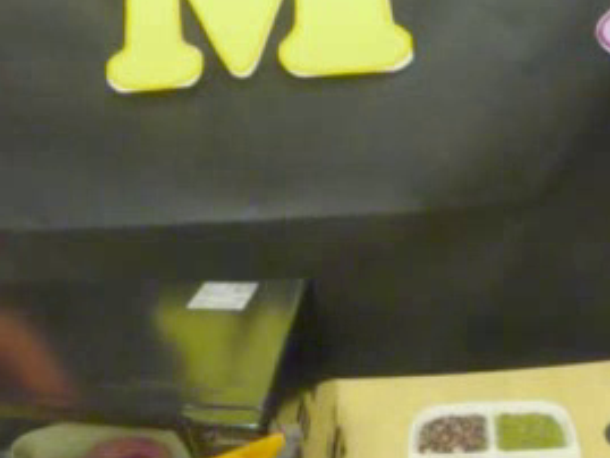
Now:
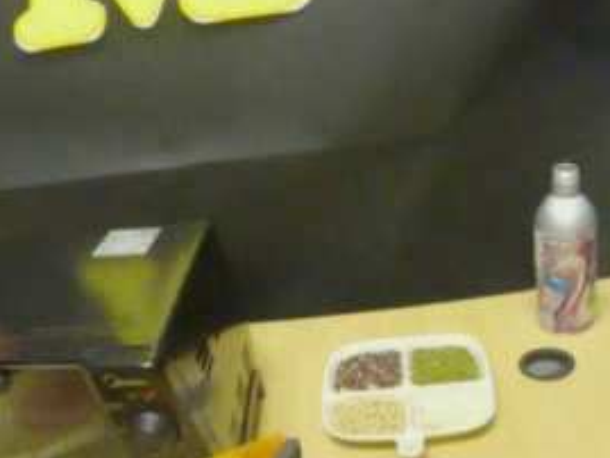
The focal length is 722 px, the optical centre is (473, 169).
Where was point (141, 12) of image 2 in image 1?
[240, 61]
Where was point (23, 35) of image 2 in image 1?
[117, 75]
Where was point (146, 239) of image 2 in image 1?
[243, 294]
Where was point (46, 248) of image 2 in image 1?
[133, 294]
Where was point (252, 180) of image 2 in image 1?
[342, 235]
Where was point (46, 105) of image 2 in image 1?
[135, 146]
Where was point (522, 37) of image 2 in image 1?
out of view
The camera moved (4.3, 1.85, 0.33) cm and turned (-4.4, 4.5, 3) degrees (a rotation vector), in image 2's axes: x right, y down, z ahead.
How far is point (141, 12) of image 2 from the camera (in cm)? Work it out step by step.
Match in image 1: (240, 61)
Lens distortion: too large to triangulate
Estimated depth ≈ 73.2 cm
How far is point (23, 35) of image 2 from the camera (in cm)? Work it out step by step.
Match in image 1: (117, 75)
Lens distortion: too large to triangulate
Estimated depth ≈ 68.8 cm
